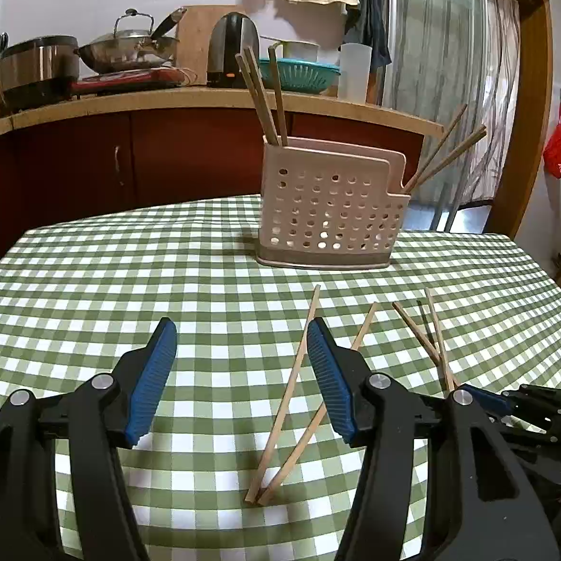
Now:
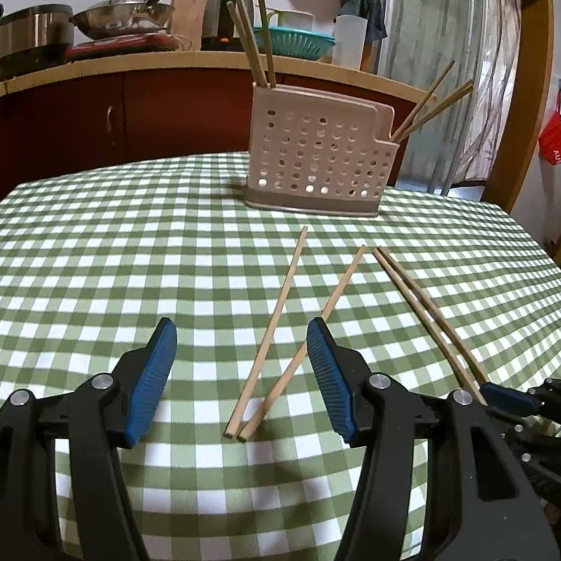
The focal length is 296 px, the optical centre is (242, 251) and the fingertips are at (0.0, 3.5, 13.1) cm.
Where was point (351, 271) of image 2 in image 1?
[363, 332]
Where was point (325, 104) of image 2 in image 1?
[337, 161]
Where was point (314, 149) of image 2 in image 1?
[326, 207]
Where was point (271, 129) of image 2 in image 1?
[283, 188]
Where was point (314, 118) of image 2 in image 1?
[326, 176]
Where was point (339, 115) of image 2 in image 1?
[352, 171]
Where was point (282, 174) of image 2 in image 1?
[294, 232]
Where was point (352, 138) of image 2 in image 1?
[364, 194]
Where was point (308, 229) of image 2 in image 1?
[321, 287]
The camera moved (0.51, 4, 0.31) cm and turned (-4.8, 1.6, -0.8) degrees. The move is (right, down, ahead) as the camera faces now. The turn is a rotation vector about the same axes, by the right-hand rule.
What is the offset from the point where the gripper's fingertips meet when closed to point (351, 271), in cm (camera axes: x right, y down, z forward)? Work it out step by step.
In image 1: (363, 332)
Lens distortion: too large to triangulate
Depth by eye: about 27.2 cm
Right of the camera: about 10.6 cm
Down from the camera: about 1.9 cm
From the fingertips = (right, down, depth) - fingertips = (10.6, 1.9, 27.2) - (0.0, 3.5, 13.1) = (10.6, -1.6, 14.1) cm
Between the fingers? no
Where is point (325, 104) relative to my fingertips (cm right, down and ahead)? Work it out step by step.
In image 1: (337, 161)
Lens distortion: too large to triangulate
Depth by eye: about 27.4 cm
Right of the camera: about 8.7 cm
Down from the camera: about -15.5 cm
From the fingertips = (right, down, depth) - fingertips = (8.7, -15.5, 27.4) - (0.0, 3.5, 13.1) = (8.7, -19.0, 14.3) cm
Between the fingers? no
